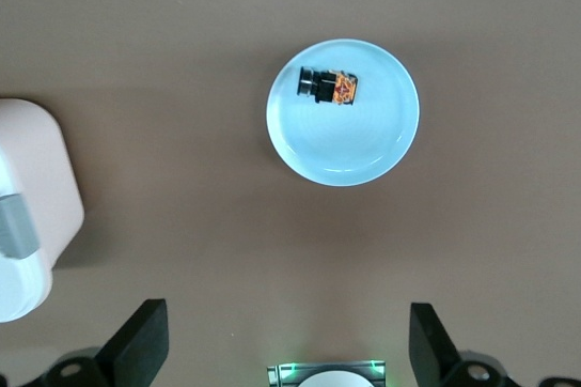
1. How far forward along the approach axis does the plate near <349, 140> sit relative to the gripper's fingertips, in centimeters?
37.8 centimeters.
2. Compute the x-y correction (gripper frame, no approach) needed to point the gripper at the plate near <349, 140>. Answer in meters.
0.053 meters to the right, 0.044 meters up.
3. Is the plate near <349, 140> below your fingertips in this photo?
No.
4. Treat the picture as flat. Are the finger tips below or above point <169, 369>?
Above.
